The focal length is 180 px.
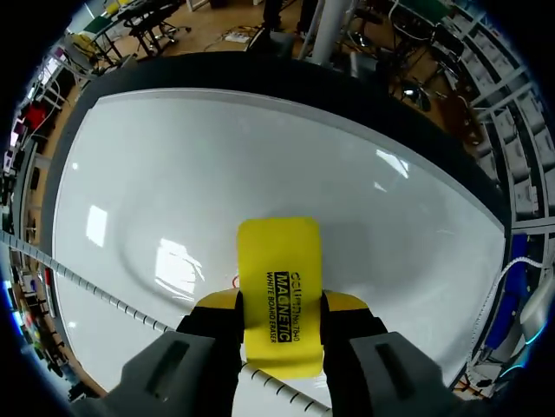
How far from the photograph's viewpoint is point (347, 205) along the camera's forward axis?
143 millimetres

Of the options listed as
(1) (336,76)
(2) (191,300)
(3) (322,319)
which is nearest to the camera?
(3) (322,319)

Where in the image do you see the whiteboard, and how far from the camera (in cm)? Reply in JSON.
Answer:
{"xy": [174, 174], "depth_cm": 13.7}

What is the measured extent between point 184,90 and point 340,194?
7.69 inches

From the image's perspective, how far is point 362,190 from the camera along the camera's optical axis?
0.145m

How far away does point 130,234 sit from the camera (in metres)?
0.129

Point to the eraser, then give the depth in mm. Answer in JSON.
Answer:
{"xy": [279, 252], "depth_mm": 97}

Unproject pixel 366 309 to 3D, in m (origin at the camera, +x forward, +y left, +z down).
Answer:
(0.073, -0.041, 0.047)

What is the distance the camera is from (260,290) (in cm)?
9.2

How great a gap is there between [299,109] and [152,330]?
260mm

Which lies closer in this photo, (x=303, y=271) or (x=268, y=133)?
(x=303, y=271)

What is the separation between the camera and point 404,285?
0.455 ft

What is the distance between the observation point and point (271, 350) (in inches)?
3.28

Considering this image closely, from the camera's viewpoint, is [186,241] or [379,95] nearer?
[186,241]

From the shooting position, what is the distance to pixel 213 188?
0.138 meters

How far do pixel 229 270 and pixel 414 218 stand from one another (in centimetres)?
17.5

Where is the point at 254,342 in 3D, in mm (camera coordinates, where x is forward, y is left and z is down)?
(85, 16, 74)

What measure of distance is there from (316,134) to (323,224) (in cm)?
7.8

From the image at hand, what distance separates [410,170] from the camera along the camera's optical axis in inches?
5.95
